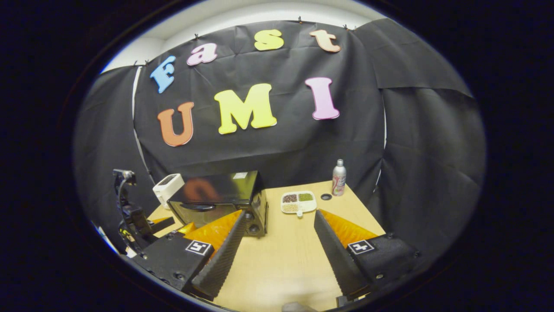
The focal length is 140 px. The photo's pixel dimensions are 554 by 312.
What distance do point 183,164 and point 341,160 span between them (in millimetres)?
1021

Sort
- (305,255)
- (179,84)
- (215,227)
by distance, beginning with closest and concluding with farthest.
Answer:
(215,227) → (305,255) → (179,84)

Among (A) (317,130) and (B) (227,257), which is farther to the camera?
(A) (317,130)

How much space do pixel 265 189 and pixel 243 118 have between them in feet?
1.638

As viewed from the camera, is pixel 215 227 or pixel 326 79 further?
pixel 326 79

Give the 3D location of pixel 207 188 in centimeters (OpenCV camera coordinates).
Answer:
(-27.7, 13.0, 48.1)

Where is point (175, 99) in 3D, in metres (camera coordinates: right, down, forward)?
(-0.745, -0.483, 0.697)

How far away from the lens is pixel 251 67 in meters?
0.675

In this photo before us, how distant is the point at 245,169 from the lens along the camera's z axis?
860 mm

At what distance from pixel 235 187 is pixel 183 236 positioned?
410 millimetres

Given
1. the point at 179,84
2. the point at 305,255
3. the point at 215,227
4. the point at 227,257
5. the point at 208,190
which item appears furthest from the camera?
the point at 179,84

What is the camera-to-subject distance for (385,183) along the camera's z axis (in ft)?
2.490

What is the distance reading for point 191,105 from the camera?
72.5 cm

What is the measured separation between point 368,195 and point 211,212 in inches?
42.83

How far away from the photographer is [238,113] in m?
0.763

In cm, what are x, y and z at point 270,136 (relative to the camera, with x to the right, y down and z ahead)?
(-4.7, -14.8, 80.4)

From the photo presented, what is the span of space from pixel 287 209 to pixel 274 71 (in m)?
0.869

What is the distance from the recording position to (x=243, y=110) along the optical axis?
29.92 inches

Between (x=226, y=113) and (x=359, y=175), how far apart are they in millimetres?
999

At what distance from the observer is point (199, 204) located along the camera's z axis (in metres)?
0.383

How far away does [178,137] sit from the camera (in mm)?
787

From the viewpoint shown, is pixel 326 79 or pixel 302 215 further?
pixel 326 79

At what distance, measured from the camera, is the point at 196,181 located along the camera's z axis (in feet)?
1.825
